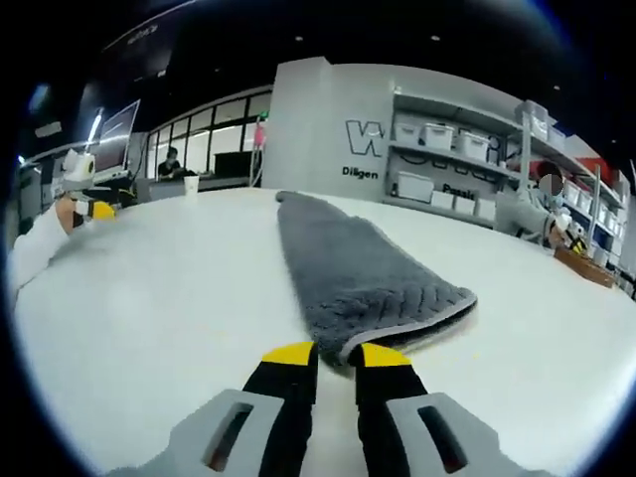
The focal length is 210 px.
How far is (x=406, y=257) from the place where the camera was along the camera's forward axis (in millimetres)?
260

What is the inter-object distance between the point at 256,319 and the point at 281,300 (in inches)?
1.29

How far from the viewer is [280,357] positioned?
8.8 cm

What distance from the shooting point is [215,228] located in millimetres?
345

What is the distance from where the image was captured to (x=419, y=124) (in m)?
2.064

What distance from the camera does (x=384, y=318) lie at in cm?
14.1

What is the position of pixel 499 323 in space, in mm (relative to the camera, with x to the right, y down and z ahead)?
(173, 77, 153)

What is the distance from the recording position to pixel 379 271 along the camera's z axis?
21.2 cm

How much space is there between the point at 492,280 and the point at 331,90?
290.1 centimetres

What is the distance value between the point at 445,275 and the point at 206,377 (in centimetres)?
28.7

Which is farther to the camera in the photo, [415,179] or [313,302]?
[415,179]

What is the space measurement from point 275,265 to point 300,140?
271.5cm

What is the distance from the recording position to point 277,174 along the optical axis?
2.708 m

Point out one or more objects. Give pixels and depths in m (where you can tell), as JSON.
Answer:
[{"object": "grey folded towel", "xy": [358, 274], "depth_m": 0.202}, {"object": "white table", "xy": [150, 298]}]

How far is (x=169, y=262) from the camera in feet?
0.658

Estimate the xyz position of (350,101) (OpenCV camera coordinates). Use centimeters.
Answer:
(26.6, -191.6, 226.2)

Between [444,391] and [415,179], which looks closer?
[444,391]

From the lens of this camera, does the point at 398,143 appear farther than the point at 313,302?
Yes
